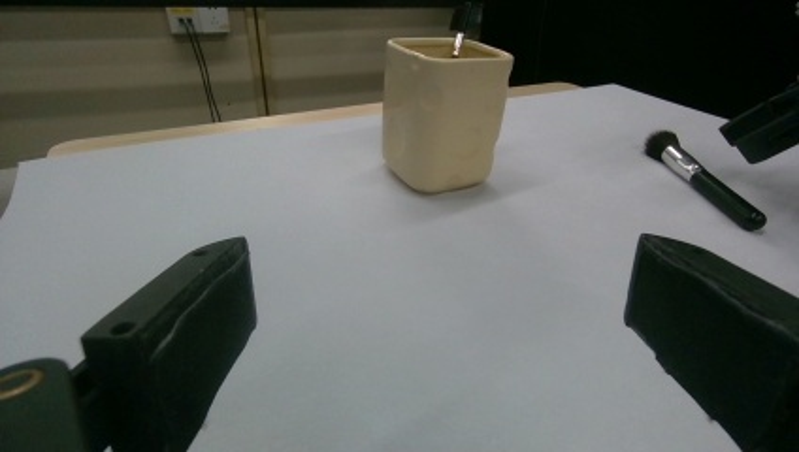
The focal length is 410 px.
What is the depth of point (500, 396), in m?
0.191
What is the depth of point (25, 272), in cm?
24.0
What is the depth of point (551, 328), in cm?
22.8
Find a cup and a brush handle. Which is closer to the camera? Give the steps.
Cup: pixel (445, 91), depth ≈ 28.8 cm
Brush handle: pixel (728, 202), depth ≈ 34.2 cm
Depths: 28.8 < 34.2
Closer to the camera: cup
